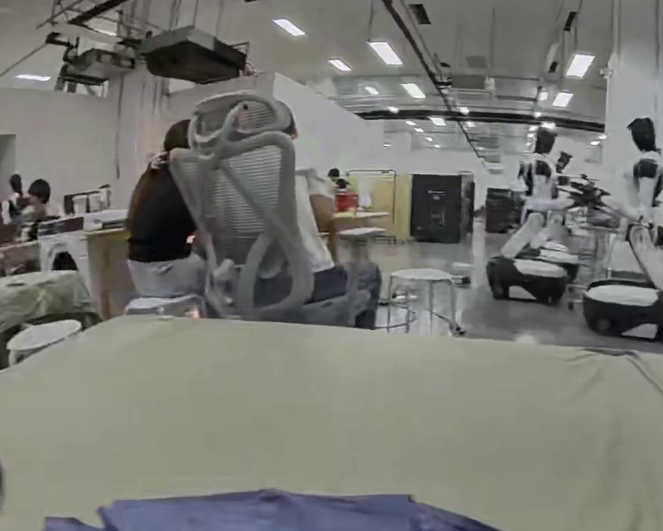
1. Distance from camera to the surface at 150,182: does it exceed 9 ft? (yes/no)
no
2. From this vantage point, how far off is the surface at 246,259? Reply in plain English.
It's roughly 4.7 ft from the lens.
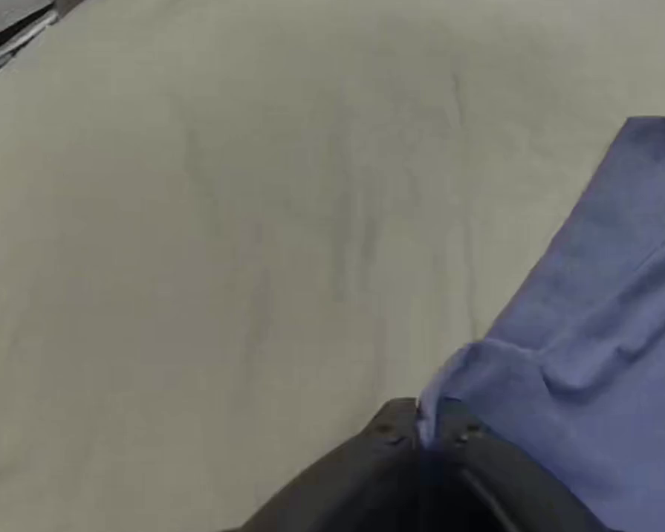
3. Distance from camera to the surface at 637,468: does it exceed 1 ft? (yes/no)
no
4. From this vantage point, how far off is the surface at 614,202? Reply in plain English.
It's roughly 0.8 ft from the lens.
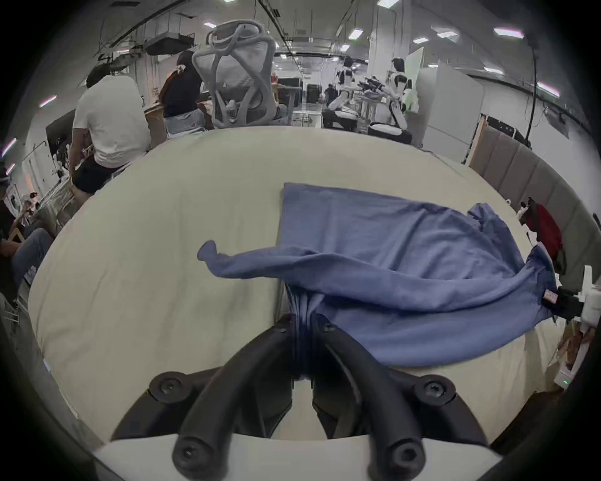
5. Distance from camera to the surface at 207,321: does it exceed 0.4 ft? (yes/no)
yes
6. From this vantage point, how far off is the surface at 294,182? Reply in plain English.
It's roughly 1.2 ft from the lens.
